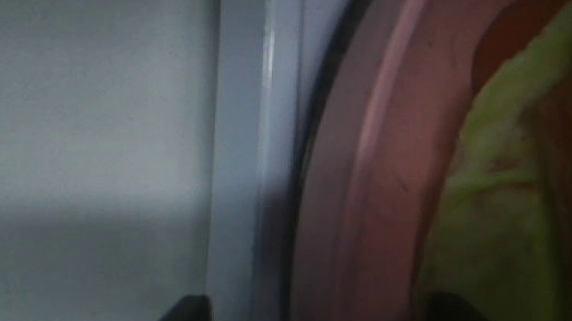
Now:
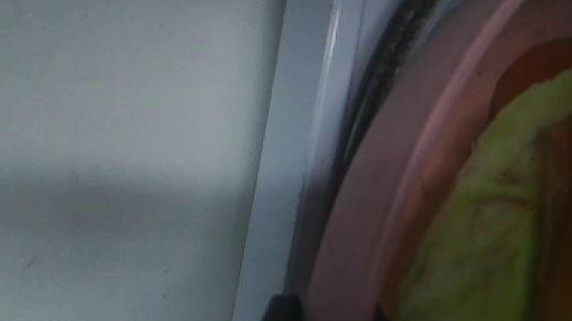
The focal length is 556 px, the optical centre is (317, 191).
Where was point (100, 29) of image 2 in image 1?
[19, 74]
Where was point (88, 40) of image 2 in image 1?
[6, 88]
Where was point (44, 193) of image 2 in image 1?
out of view
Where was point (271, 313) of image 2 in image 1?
on the gripper
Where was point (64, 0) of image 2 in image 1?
out of view
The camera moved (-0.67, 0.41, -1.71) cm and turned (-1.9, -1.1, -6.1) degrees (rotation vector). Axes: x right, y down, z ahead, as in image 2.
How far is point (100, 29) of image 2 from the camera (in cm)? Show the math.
Match in image 1: (19, 74)
Lens distortion: small
Without the rotation = (19, 74) rotated by (1.9, 1.1, 6.1) degrees = (45, 25)
Shift in x = 45 - 100 = -55 px
Pixels from centre = 45 - 317 = -272 px
Depth = (focal length × move right - pixels from centre × move ahead) / shift = (556 × (-0.67) - (-272) × (-1.71)) / (-55) = (-372.52 - 465.12) / (-55) = -837.64 / (-55) = 15.2 cm
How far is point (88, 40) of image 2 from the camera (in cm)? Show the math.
Match in image 1: (6, 88)
Lens distortion: small
Without the rotation = (6, 88) rotated by (1.9, 1.1, 6.1) degrees = (31, 38)
Shift in x = 31 - 88 = -57 px
Pixels from centre = 31 - 317 = -286 px
Depth = (focal length × move right - pixels from centre × move ahead) / shift = (556 × (-0.67) - (-286) × (-1.71)) / (-57) = (-372.52 - 489.06) / (-57) = -861.58 / (-57) = 15.1 cm
